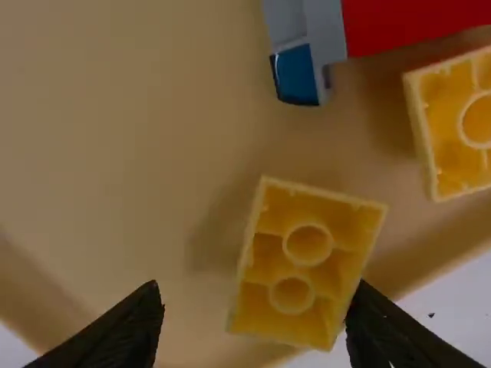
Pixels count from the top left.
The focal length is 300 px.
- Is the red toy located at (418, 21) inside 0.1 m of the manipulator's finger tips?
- yes
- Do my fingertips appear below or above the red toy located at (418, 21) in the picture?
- below
